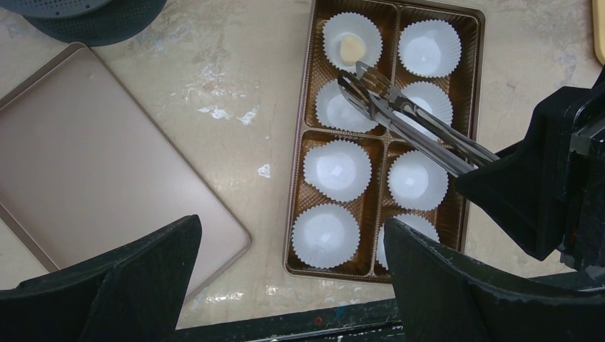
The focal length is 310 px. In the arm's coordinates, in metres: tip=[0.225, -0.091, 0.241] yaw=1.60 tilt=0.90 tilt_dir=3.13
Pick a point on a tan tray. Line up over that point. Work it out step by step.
Tan tray: at (394, 13)
Spot straight below the gripper: (290, 205)
Gap right in the image ≈ 0.118 m
Gap up in the image ≈ 0.222 m
Image right, in the arm's axes = (cos(yaw), sin(yaw)) = (cos(1.60), sin(1.60)) = (-0.029, 1.000)
Image up, in the arm's axes = (-sin(yaw), cos(yaw)) = (-1.000, -0.029)
Move = gap right × image right + gap up × image up = 0.118 × (-0.029, 1.000) + 0.222 × (-1.000, -0.029) = (-0.225, 0.112) m
New position = tip + move = (0.225, -0.091) + (-0.225, 0.112) = (0.000, 0.021) m
Length of the move = √((-0.225)² + 0.112²) = 0.251 m
Lined up before the move (within 0.02 m)? 0.251 ≥ 0.02, so no
